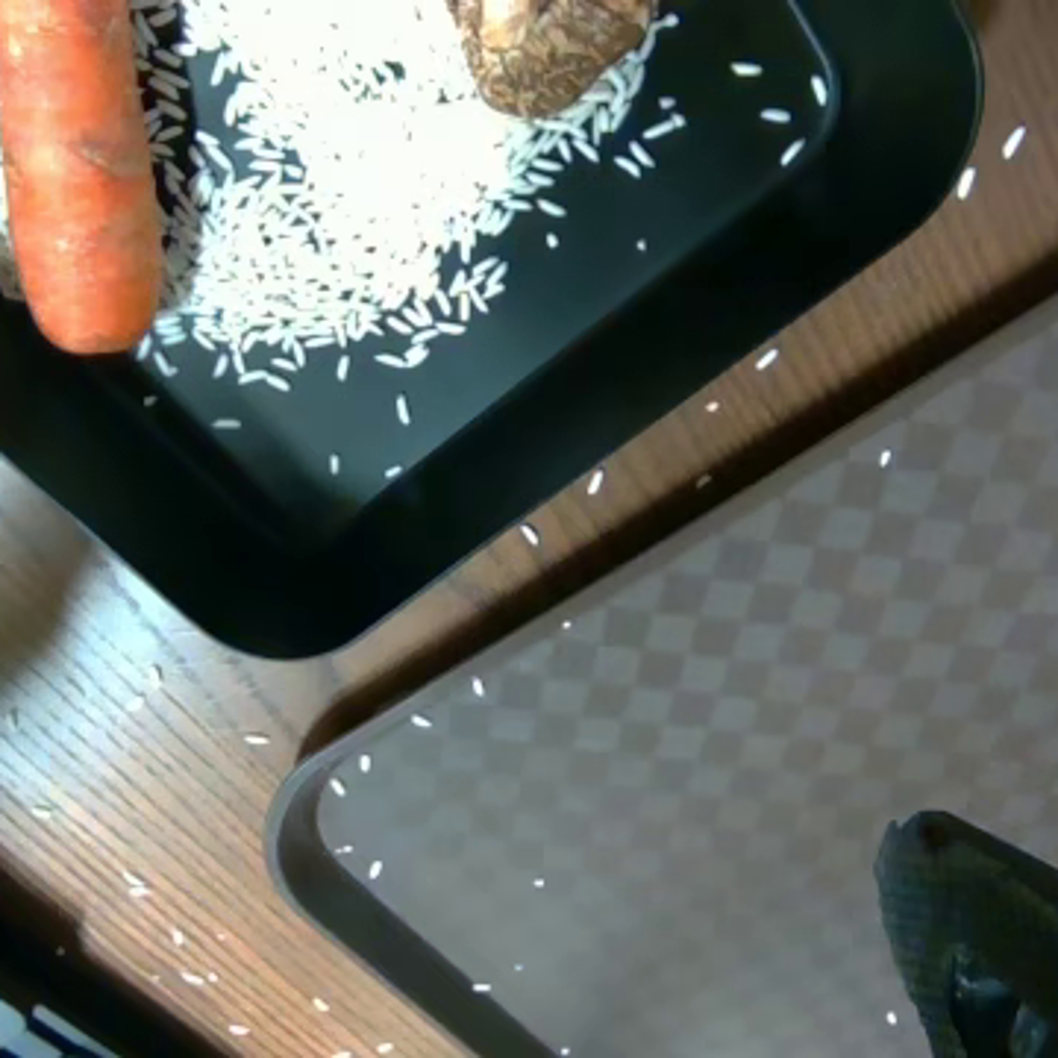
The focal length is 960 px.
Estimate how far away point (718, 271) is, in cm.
20.8
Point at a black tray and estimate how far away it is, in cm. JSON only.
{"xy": [286, 548], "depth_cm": 24.2}
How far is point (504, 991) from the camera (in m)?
0.330
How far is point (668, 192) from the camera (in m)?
0.207
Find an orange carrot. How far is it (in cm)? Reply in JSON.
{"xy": [77, 151], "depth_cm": 17.5}
